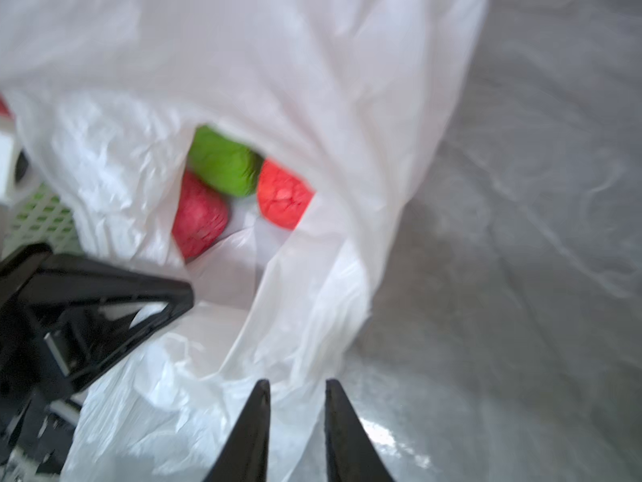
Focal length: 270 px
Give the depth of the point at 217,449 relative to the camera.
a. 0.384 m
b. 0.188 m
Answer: b
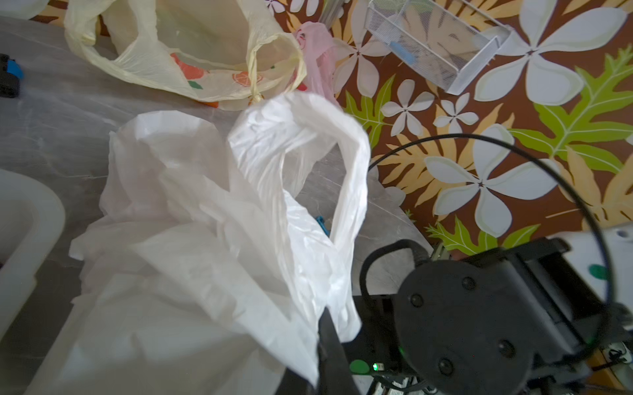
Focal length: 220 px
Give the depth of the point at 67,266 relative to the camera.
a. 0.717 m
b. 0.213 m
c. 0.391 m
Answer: b
